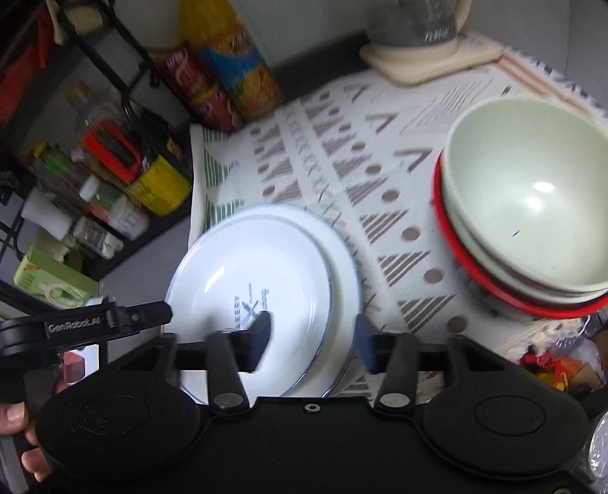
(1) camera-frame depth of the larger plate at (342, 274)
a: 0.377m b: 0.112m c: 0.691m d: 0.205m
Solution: d
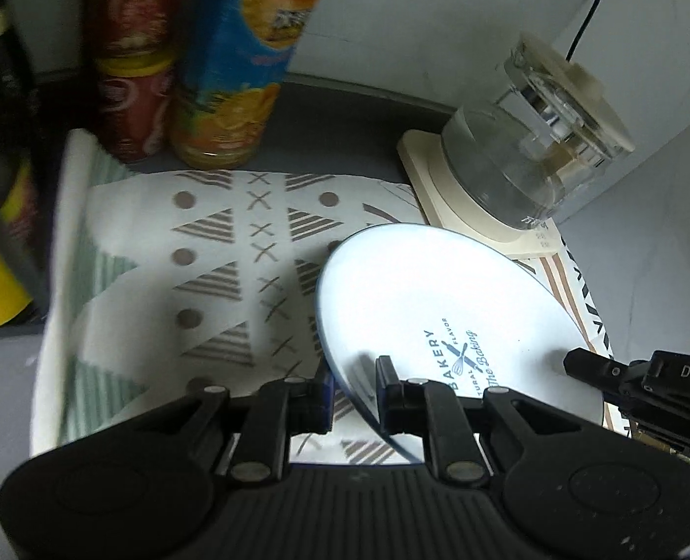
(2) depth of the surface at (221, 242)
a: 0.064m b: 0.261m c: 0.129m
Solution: b
